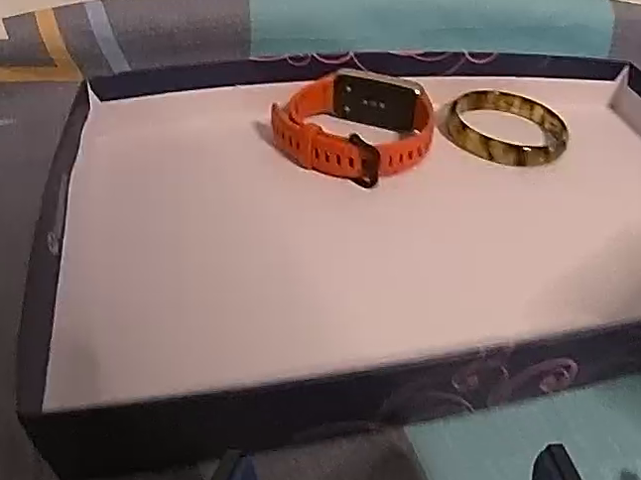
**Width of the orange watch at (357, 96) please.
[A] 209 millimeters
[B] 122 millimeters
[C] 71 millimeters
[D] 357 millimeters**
C

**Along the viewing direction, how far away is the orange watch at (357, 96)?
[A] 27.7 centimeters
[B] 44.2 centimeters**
A

